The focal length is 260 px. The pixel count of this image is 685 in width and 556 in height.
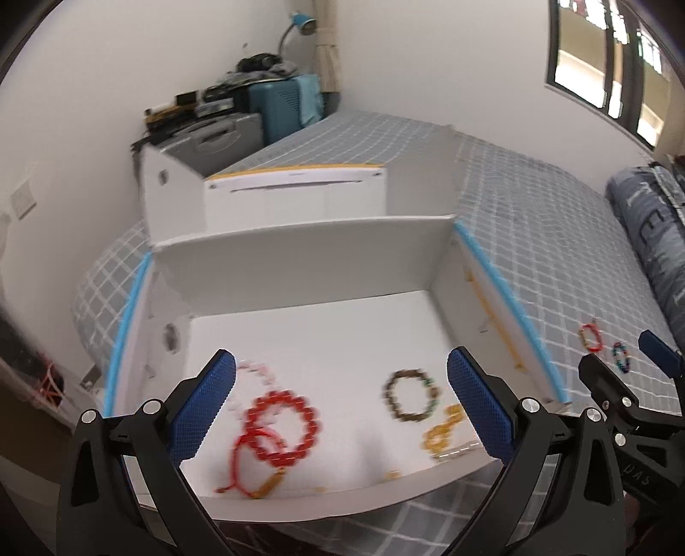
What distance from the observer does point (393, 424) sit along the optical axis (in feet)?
0.76

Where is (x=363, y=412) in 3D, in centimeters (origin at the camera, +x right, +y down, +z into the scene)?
(2.3, 13.2, 24.0)

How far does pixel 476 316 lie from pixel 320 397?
18.4cm

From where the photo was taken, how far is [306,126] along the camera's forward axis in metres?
1.02

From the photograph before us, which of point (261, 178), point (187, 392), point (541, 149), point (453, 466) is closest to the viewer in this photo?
point (187, 392)

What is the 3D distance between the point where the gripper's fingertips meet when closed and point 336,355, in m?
0.16

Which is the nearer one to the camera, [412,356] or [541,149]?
[412,356]

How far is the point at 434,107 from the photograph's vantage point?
0.95 metres

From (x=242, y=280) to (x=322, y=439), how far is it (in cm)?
18.7

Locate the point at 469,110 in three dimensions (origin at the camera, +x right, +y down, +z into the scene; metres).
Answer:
(0.567, -0.755, 0.882)

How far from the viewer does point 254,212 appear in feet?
1.45

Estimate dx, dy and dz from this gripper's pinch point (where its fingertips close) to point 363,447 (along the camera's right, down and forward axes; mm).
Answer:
(22, 124, 85)

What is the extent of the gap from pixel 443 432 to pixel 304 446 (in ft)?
0.46

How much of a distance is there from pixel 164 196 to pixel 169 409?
0.28 m

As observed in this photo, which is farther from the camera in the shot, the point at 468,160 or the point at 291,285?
the point at 468,160

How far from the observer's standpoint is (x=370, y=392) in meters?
0.26

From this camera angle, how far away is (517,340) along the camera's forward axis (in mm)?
189

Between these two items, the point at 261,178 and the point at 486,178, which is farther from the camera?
the point at 486,178

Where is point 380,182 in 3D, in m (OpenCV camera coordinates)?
(0.077, -0.189, 0.478)

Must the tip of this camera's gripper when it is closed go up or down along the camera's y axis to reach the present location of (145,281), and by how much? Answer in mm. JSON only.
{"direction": "up", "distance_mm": 34}

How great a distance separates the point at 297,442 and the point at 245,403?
0.07m

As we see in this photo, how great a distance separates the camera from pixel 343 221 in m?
0.25

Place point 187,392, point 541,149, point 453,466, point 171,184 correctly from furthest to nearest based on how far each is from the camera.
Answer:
point 541,149
point 171,184
point 453,466
point 187,392

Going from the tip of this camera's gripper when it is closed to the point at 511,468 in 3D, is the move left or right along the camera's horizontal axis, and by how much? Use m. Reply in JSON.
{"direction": "right", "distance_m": 0.041}

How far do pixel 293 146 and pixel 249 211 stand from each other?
51.0 centimetres

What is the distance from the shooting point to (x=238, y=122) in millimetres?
738

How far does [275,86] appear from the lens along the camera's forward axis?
78.2 cm
